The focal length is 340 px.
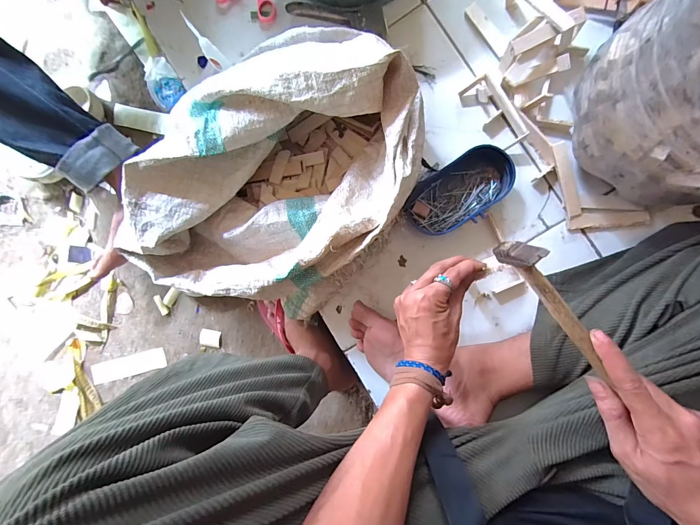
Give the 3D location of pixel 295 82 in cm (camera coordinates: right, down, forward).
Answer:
(-6.2, -20.3, 38.3)

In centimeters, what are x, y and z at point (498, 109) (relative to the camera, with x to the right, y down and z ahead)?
(22.2, -23.0, 50.9)

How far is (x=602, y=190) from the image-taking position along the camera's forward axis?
19.07 inches

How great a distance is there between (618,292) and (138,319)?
0.867m

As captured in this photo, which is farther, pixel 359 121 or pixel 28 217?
pixel 28 217

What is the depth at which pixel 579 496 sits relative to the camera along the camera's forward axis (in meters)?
0.343

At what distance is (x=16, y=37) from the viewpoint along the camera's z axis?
725mm

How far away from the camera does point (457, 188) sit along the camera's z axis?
1.689ft

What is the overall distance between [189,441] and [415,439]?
199 mm

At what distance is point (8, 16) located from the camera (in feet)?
2.365

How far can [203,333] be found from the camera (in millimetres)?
700

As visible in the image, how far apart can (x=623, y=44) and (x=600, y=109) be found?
66 millimetres

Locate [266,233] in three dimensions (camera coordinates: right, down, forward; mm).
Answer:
(-117, -41, 476)

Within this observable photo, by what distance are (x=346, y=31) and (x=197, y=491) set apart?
522 mm

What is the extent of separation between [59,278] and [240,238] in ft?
1.934

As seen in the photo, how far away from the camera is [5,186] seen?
776 mm

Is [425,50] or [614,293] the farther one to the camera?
[425,50]

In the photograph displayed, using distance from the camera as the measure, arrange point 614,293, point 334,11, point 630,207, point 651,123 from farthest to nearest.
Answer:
point 334,11
point 630,207
point 614,293
point 651,123

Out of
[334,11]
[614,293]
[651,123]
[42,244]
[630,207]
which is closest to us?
[651,123]

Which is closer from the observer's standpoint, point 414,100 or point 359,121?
point 414,100

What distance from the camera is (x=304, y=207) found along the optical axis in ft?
1.534

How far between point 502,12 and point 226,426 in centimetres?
65.8

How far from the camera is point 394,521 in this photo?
0.275 meters
